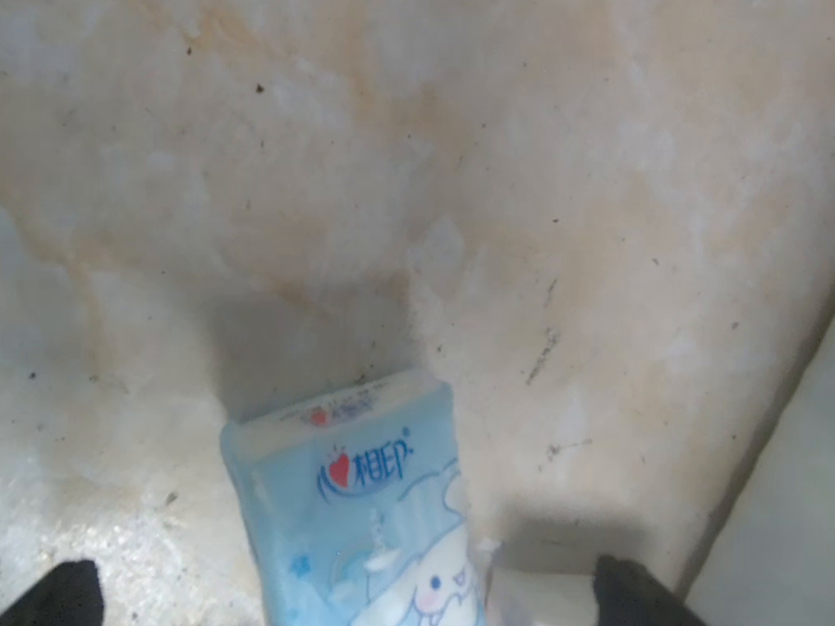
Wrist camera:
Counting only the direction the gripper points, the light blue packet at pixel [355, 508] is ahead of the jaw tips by 0.018 metres.
